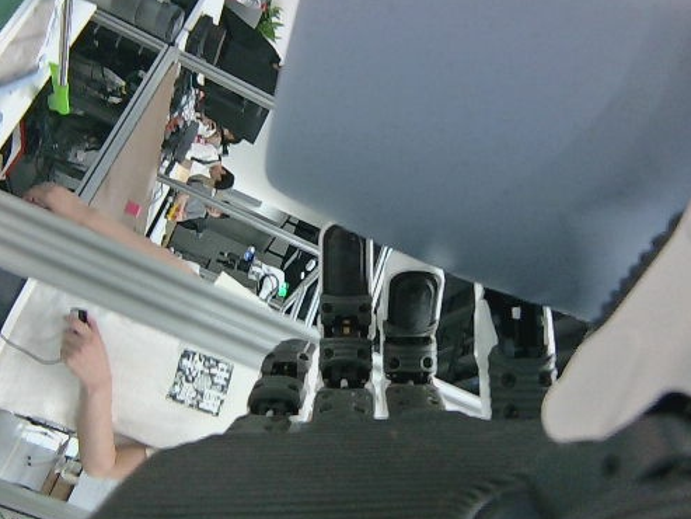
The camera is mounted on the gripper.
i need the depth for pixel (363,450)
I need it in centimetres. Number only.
10.7

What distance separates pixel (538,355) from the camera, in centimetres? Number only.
20.2

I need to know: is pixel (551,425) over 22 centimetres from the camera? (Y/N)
N.

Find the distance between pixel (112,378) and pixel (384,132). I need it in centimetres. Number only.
141.5

